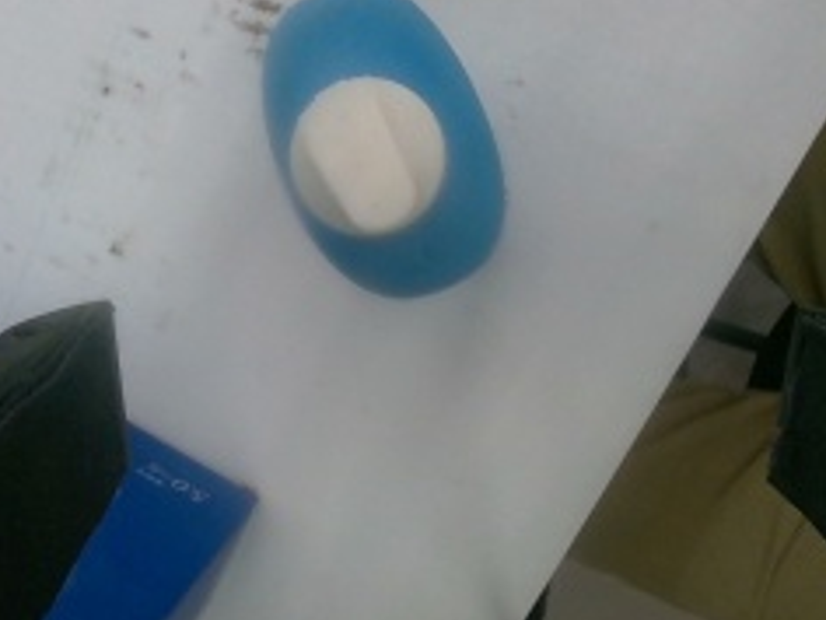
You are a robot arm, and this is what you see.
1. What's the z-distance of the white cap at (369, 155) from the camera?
Roughly 14.9cm.
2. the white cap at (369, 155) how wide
3.2cm
